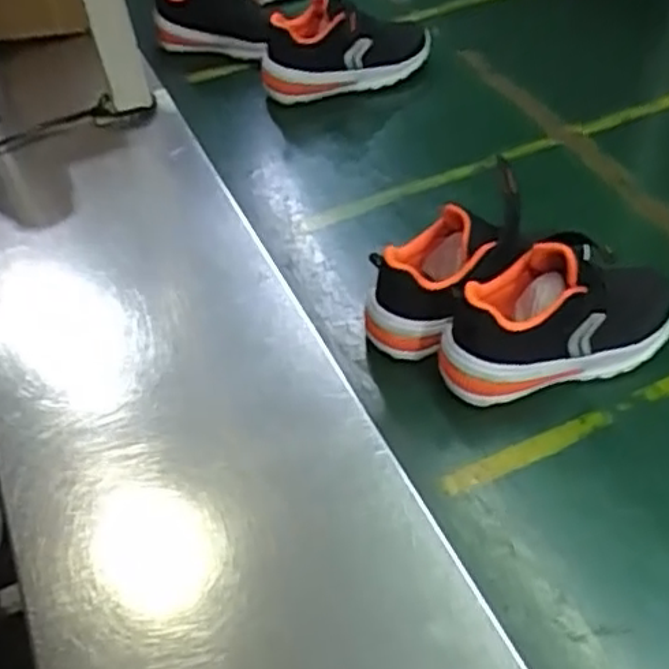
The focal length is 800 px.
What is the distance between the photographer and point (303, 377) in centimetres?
64.8

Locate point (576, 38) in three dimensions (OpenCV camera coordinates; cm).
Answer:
(36.7, -44.8, 119.8)

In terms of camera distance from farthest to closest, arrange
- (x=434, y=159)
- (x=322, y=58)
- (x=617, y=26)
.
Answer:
(x=617, y=26), (x=322, y=58), (x=434, y=159)

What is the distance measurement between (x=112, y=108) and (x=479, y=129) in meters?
0.418

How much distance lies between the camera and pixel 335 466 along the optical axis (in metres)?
0.593

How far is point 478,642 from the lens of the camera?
0.485 metres

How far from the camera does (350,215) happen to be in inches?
33.03

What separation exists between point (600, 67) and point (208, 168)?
733 mm

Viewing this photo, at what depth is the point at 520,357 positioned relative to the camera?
62.6 cm

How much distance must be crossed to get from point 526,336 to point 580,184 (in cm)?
31.2

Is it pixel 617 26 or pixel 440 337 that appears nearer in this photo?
pixel 440 337

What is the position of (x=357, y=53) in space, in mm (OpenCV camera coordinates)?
(28, -347, 995)

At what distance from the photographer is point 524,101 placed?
918 millimetres

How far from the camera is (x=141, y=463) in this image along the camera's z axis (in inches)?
23.61

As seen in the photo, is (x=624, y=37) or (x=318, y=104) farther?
(x=624, y=37)

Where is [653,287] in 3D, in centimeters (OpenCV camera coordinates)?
(26.9, -4.0, 66.1)

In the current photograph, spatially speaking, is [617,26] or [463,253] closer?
[463,253]

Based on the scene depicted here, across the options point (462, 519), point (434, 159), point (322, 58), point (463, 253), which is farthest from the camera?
point (322, 58)

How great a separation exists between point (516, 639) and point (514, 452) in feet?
0.517

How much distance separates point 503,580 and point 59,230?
525 mm

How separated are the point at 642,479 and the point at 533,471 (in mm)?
80

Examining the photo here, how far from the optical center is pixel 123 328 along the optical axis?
798 mm

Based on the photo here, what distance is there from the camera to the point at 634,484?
0.572 m
